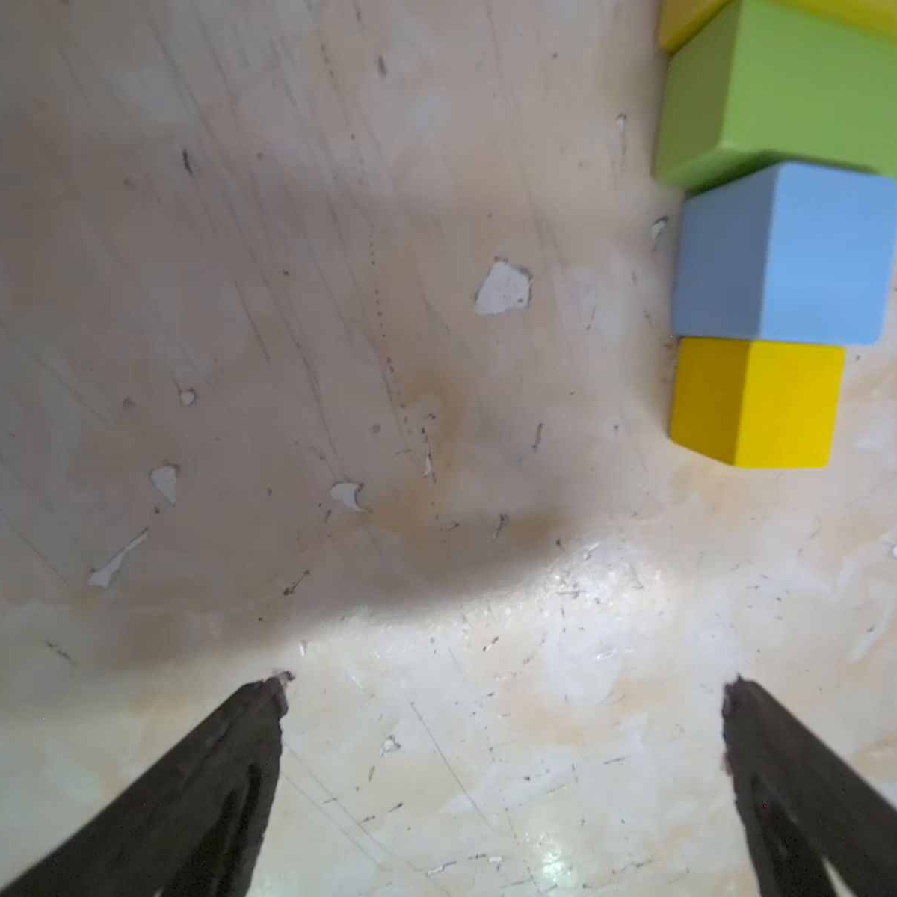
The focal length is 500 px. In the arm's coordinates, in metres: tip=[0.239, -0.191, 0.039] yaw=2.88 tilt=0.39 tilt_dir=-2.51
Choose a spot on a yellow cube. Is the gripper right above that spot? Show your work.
Yellow cube: at (753, 406)
Where the gripper would land: (462, 628)
Gap right in the picture ≈ 0.057 m
Gap up in the picture ≈ 0.053 m
Picture right, in the arm's axes = (cos(yaw), sin(yaw)) = (cos(2.88), sin(2.88)) = (-0.966, 0.259)
Picture up, in the arm's axes = (-sin(yaw), cos(yaw)) = (-0.259, -0.966)
Move = gap right × picture right + gap up × picture up = 0.057 × (-0.966, 0.259) + 0.053 × (-0.259, -0.966) = (-0.069, -0.036) m
New position = tip + move = (0.239, -0.191) + (-0.069, -0.036) = (0.170, -0.227) m
Length of the move = √((-0.069)² + (-0.036)²) = 0.078 m
Lined up (within 0.02 m)? 0.078 ≥ 0.02, so no
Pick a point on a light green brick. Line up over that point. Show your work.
Light green brick: at (783, 85)
Where the gripper would land: (462, 628)
Gap right in the picture ≈ 0.056 m
Gap up in the picture ≈ 0.108 m
Picture right, in the arm's axes = (cos(yaw), sin(yaw)) = (cos(2.88), sin(2.88)) = (-0.966, 0.259)
Picture up, in the arm's axes = (-sin(yaw), cos(yaw)) = (-0.259, -0.966)
Move = gap right × picture right + gap up × picture up = 0.056 × (-0.966, 0.259) + 0.108 × (-0.259, -0.966) = (-0.082, -0.090) m
New position = tip + move = (0.239, -0.191) + (-0.082, -0.090) = (0.157, -0.281) m
Length of the move = √((-0.082)² + (-0.090)²) = 0.122 m
Lined up to begin with (within 0.02 m)? 0.122 ≥ 0.02, so no
